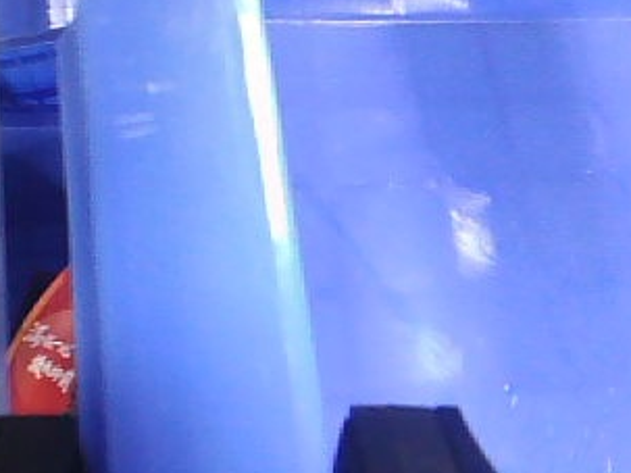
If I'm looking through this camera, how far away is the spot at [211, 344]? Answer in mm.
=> 97 millimetres from the camera.
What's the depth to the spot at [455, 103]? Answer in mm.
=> About 333 millimetres.
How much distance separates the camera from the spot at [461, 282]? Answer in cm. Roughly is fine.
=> 31 centimetres, roughly.
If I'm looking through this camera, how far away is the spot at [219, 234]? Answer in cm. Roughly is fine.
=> 10 centimetres, roughly.
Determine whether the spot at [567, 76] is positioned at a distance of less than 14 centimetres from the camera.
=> No.
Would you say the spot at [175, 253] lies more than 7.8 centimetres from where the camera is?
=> Yes.
